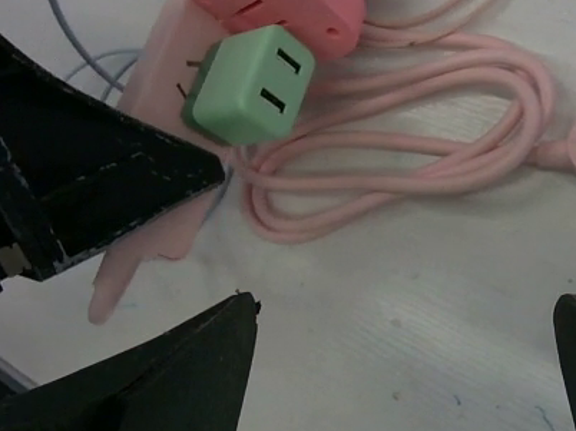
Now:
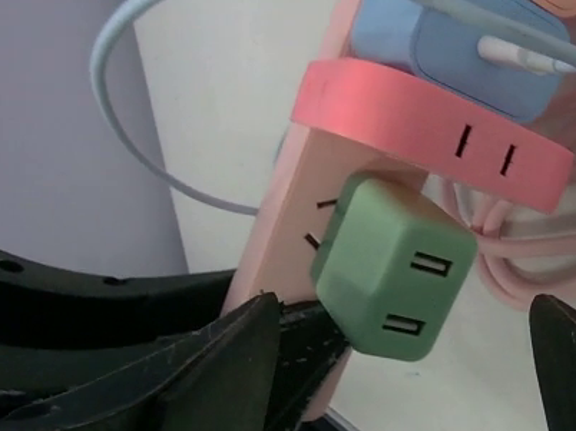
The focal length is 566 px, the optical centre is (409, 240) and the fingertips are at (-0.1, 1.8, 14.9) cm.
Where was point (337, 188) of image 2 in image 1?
[203, 51]
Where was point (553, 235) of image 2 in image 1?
[316, 177]
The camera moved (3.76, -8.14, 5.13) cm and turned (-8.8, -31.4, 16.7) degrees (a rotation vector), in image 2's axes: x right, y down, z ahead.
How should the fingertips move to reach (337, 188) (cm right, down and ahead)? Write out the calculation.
In image 1: (203, 51)
Lens distortion: small
Without the rotation = (203, 51) rotated by (8.8, 31.4, -16.7) degrees = (459, -12)
Disparity in y = -12 − 188 = -200 px
Pixels from centre = -12 − 240 = -252 px
Depth = (focal length × move down − pixels from centre × move ahead) ÷ disparity = (566 × (-8.14) − (-252) × 5.13) ÷ (-200) = (-4607.24 − (-1292.76)) ÷ (-200) = -3314.48 ÷ (-200) = 16.6 cm
Right of the camera = (x − centre x) × depth ÷ focal length = (337 − 409) × 16.6 ÷ 566 = -2.1 cm
Down from the camera = (y − centre y) × depth ÷ focal length = (188 − 240) × 16.6 ÷ 566 = -1.5 cm
From the fingertips = (right, down, depth) − fingertips = (-2.1, -1.5, 16.6) − (-0.1, 1.8, 14.9) = (-2.0, -3.3, 1.7) cm
Between the fingers? no
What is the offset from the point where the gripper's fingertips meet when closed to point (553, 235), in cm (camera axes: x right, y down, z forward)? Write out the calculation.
In image 1: (316, 177)
Lens distortion: small
Without the rotation = (316, 177) rotated by (8.8, 31.4, -16.7) degrees = (606, 64)
Disparity in y = 64 − 235 = -171 px
Pixels from centre = 64 − 240 = -176 px
Depth = (focal length × move down − pixels from centre × move ahead) ÷ disparity = (566 × (-8.14) − (-176) × 5.13) ÷ (-171) = (-4607.24 − (-902.88)) ÷ (-171) = -3704.36 ÷ (-171) = 21.7 cm
Right of the camera = (x − centre x) × depth ÷ focal length = (553 − 409) × 21.7 ÷ 566 = 5.5 cm
Down from the camera = (y − centre y) × depth ÷ focal length = (235 − 240) × 21.7 ÷ 566 = -0.2 cm
From the fingertips = (right, down, depth) − fingertips = (5.5, -0.2, 21.7) − (-0.1, 1.8, 14.9) = (5.6, -2.0, 6.8) cm
Between the fingers? no
